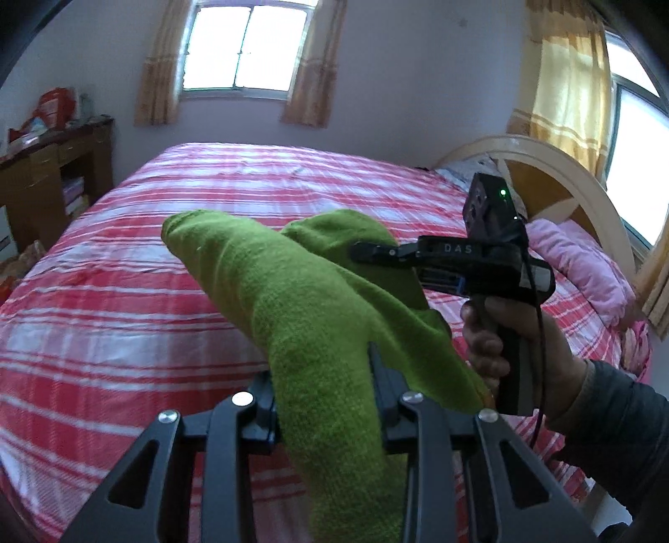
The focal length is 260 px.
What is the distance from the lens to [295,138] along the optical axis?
189.0 cm

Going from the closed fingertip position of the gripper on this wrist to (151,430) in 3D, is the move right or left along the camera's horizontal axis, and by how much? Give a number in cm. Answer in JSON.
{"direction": "left", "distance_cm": 5.3}

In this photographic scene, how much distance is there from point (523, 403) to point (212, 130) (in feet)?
7.499

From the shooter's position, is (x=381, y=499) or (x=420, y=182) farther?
(x=420, y=182)

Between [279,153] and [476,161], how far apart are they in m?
1.301

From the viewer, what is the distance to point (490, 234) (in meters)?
0.192

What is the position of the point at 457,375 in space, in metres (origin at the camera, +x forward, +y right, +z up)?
(0.119, 0.070, -0.049)

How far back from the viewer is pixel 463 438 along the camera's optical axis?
0.203 ft

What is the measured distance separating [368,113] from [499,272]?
2.281 meters

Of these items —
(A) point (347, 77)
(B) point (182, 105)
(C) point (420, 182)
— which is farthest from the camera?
(A) point (347, 77)

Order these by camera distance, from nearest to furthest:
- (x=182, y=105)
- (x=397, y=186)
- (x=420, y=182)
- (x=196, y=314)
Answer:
(x=196, y=314) → (x=397, y=186) → (x=420, y=182) → (x=182, y=105)

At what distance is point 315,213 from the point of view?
521 mm

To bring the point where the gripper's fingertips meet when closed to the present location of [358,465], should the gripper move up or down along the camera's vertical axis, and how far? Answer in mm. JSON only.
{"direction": "down", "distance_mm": 21}

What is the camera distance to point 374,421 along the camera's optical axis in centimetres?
7.2

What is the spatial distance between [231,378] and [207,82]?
7.555 ft

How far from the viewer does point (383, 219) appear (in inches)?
22.54

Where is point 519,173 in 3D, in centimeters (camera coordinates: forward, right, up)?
(112.3, 118.3, 68.2)

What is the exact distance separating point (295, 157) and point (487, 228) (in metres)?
0.975

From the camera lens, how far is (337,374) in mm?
82

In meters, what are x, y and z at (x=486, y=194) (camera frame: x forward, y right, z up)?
(0.186, 0.142, 0.080)

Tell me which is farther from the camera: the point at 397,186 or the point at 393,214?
the point at 397,186

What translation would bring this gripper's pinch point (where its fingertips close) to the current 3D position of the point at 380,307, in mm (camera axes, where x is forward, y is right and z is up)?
(3, 29, 23)

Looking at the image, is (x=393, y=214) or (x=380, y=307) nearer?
(x=380, y=307)

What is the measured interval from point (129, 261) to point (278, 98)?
2.048 meters

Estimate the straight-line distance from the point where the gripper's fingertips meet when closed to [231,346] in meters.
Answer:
0.128

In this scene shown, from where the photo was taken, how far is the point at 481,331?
0.617ft

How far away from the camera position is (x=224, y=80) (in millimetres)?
1463
